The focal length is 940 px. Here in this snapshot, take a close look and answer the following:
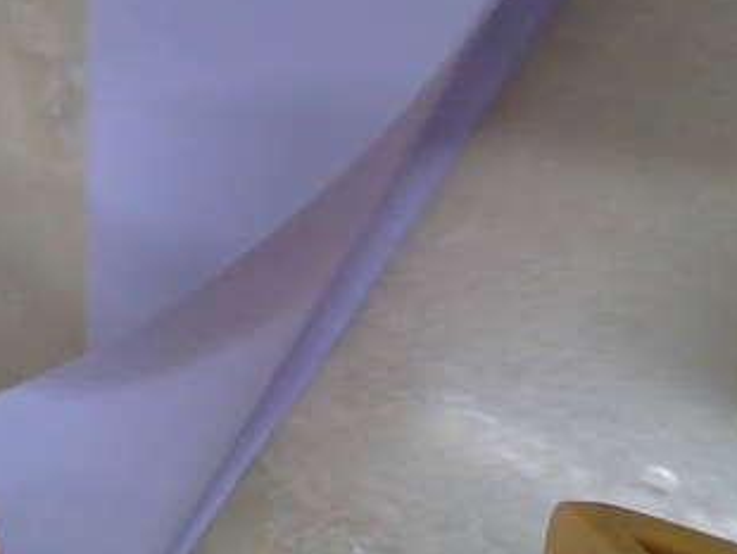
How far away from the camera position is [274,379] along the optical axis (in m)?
0.152

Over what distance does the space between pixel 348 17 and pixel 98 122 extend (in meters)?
0.059

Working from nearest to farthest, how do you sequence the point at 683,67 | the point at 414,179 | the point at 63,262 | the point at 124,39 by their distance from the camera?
1. the point at 683,67
2. the point at 414,179
3. the point at 124,39
4. the point at 63,262

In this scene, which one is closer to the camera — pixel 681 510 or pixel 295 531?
pixel 681 510

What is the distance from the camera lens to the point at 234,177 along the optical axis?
0.147 m

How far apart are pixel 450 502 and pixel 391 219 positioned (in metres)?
0.042

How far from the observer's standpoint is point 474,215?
0.406ft

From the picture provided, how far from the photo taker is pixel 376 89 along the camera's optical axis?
0.127 m

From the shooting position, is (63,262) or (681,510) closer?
(681,510)

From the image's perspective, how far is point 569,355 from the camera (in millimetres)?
122

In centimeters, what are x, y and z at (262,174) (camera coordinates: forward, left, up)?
(14.3, 1.6, 1.6)

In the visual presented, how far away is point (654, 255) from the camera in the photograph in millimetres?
112

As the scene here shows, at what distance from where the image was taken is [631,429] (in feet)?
0.392

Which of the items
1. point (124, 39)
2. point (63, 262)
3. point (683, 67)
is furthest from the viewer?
point (63, 262)

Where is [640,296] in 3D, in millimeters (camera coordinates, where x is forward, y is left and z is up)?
(114, -31, -2)

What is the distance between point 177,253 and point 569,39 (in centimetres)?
7.8

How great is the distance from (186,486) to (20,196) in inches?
2.80

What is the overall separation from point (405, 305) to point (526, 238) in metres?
0.022

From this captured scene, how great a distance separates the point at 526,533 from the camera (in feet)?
0.436

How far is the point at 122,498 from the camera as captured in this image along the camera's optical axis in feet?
0.493

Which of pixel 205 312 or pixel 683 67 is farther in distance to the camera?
pixel 205 312

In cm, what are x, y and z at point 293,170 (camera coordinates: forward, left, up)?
(13.9, 1.1, 1.6)

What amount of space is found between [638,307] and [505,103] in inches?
1.14
